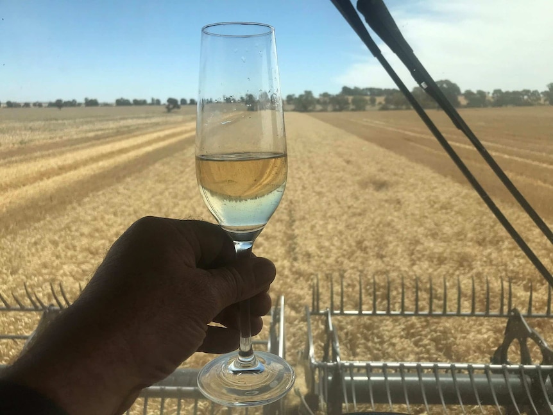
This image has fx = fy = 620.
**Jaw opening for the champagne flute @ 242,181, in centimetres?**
Approx. 4.8 centimetres

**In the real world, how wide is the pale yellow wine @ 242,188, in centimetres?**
Approx. 4.6 centimetres

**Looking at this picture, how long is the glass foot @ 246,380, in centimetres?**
Approx. 6.2 centimetres

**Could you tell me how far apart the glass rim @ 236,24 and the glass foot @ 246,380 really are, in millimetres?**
Approx. 216 millimetres

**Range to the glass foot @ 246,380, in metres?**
Approx. 0.388 metres

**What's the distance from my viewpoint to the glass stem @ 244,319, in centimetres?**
Approx. 37.3 centimetres

